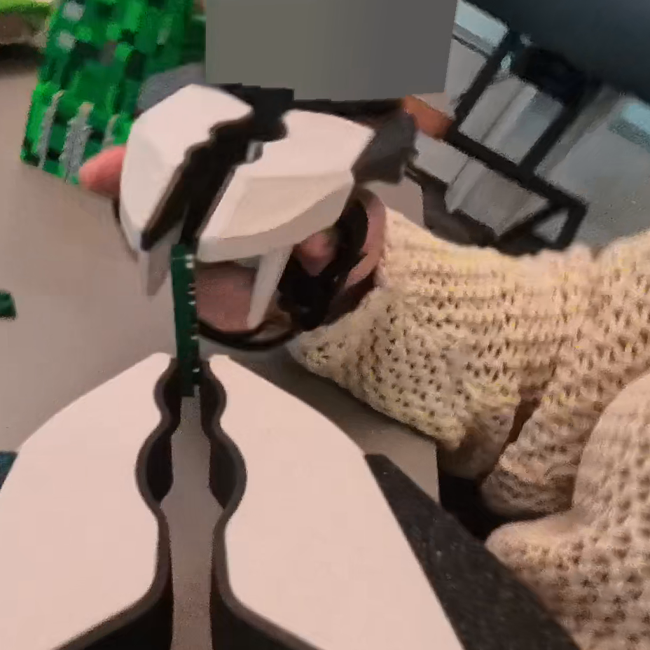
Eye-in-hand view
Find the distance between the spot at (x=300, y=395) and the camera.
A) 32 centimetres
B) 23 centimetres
A)
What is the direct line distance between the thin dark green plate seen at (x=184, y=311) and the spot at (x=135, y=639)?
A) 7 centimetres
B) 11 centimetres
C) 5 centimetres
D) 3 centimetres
A)
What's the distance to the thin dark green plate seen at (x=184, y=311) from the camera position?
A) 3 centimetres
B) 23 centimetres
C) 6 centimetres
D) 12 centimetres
D)
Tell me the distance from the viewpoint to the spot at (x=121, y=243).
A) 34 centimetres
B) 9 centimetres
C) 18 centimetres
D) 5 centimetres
A)
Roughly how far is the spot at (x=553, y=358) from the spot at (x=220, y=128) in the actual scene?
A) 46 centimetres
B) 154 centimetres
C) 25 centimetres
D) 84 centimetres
C)
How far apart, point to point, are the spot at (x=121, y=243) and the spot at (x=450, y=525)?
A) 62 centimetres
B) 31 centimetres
B)
